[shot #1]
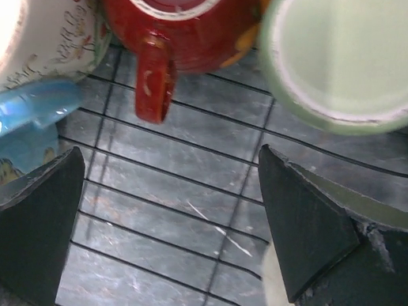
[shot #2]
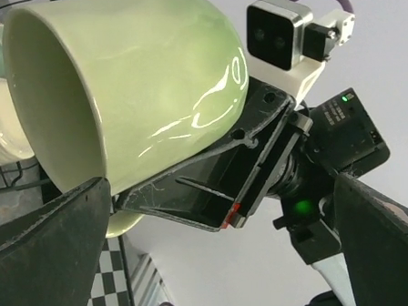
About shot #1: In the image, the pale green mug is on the right.
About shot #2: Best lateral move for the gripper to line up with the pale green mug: left.
